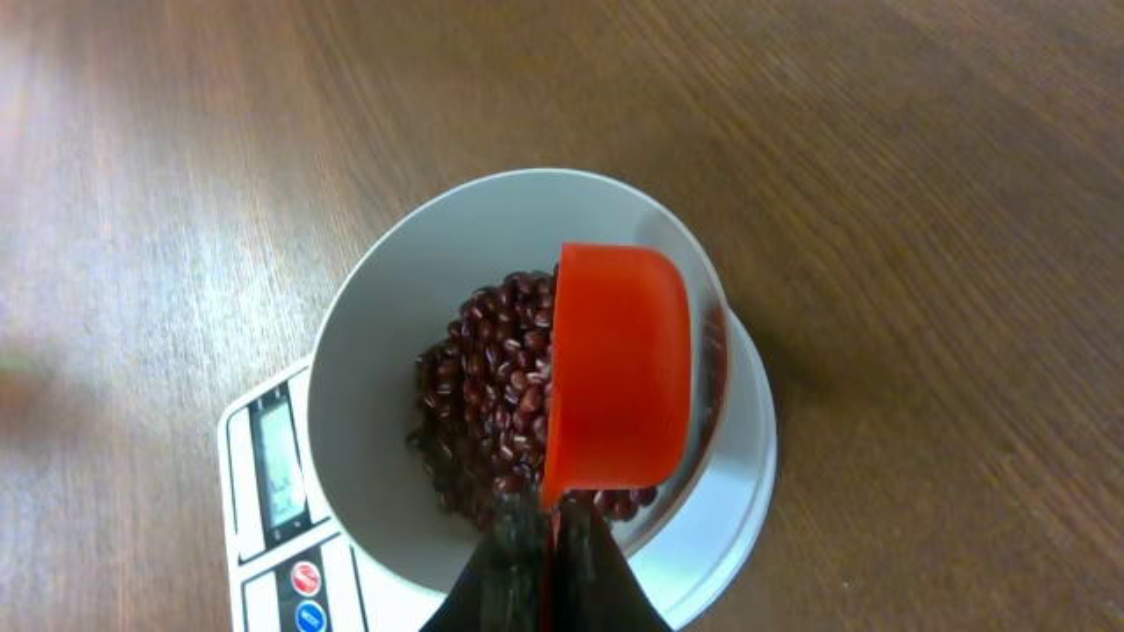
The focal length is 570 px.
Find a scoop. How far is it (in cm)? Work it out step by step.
Pixel: (622, 315)
Endpoints: (613, 488), (630, 246)
Apparent span = √((630 - 613)² + (488 - 246)²) = 243 px
Real span ≈ 5.1 cm
Depth = focal length · real span / apparent span = 570 · 5.1 / 243 = 12.0 cm
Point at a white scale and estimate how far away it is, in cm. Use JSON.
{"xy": [309, 587], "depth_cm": 21.1}
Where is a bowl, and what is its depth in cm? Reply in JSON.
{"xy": [489, 229], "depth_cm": 19.0}
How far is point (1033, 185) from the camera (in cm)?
21.8
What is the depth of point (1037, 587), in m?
0.170
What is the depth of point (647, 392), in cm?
10.9
